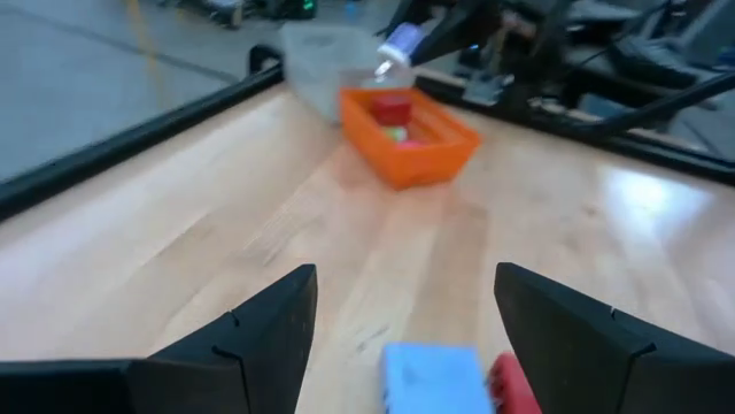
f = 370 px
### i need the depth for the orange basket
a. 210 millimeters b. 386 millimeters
b. 386 millimeters

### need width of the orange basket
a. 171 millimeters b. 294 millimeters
a. 171 millimeters

